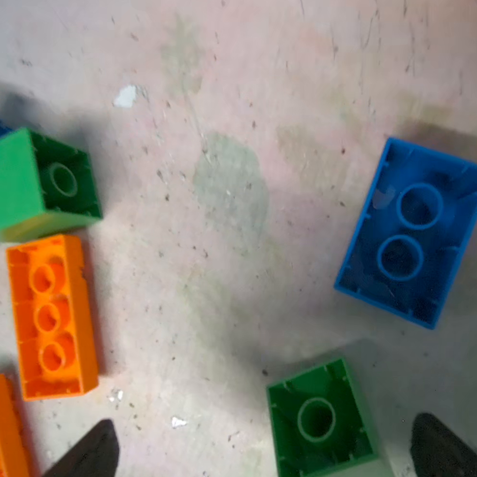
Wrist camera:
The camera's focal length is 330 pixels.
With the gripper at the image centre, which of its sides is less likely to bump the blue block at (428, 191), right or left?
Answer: Left.
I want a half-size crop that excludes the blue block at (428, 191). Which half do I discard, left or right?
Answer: Right.
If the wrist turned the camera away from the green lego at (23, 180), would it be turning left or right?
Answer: Right.
